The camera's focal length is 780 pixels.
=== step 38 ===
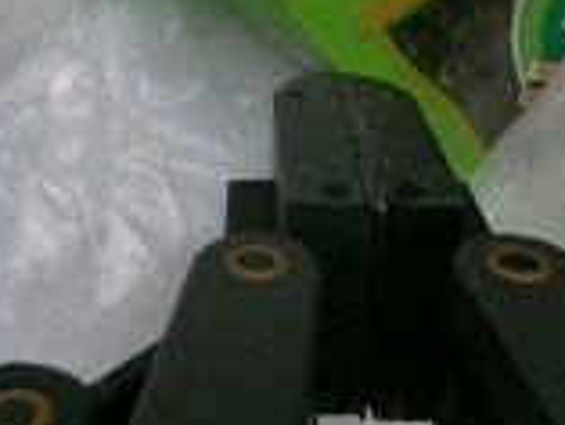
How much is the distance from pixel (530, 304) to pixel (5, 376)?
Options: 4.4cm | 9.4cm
4.4cm
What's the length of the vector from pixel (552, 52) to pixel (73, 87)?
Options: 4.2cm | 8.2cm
8.2cm
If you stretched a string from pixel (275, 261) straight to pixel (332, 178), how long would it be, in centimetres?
1.4cm
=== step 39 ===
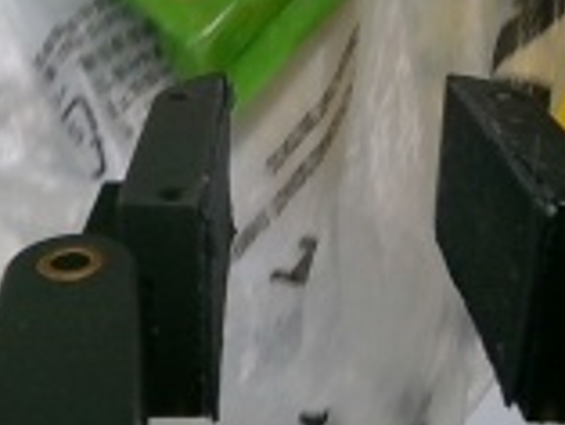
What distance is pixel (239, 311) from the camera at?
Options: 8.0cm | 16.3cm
16.3cm
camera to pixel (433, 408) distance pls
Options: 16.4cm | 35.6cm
16.4cm
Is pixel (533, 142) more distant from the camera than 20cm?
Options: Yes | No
No
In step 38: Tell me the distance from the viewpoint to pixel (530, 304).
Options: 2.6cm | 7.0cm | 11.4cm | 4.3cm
7.0cm
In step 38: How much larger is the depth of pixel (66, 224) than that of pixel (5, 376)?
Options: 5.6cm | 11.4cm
5.6cm
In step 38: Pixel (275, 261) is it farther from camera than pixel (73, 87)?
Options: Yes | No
No
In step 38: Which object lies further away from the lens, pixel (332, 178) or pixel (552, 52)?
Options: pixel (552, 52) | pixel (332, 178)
pixel (552, 52)
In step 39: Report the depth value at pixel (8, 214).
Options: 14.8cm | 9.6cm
14.8cm
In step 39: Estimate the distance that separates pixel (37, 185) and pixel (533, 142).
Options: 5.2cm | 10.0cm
10.0cm
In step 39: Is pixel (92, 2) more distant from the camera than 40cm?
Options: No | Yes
No
